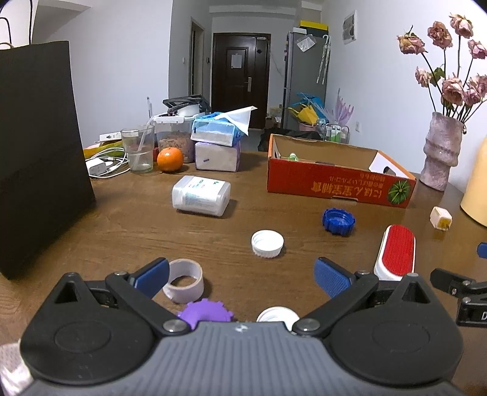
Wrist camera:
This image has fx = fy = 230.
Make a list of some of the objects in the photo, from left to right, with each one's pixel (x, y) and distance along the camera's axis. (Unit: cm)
- clear glass cup: [138, 143], 48.9 cm
- orange fruit: [169, 159], 50.1 cm
- white tape roll: [178, 267], 23.8 cm
- white plastic bottle: [195, 194], 34.7 cm
- blue tissue pack: [205, 129], 49.3 cm
- purple bottle cap: [205, 310], 19.2 cm
- white bottle cap: [267, 244], 28.7 cm
- white bottle cap: [286, 315], 19.1 cm
- red cardboard box: [297, 166], 41.0 cm
- blue bottle cap: [336, 221], 33.3 cm
- red and white object: [396, 258], 23.9 cm

